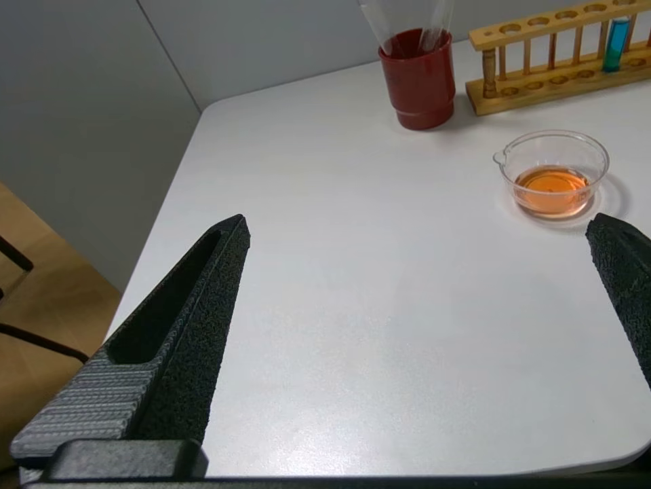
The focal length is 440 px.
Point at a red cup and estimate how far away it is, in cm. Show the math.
Position in the image: (419, 73)
Endpoints: (413, 29), (421, 129)
Size in pixels = √((421 - 413)² + (129 - 29)²) = 100 px
True size ≈ 11.5 cm
Distance from the camera = focal length · true size / size in pixels = 440 · 11.5 / 100 = 50.6 cm
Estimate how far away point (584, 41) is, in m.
0.58
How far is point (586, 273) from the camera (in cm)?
33.1
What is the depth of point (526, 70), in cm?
52.6
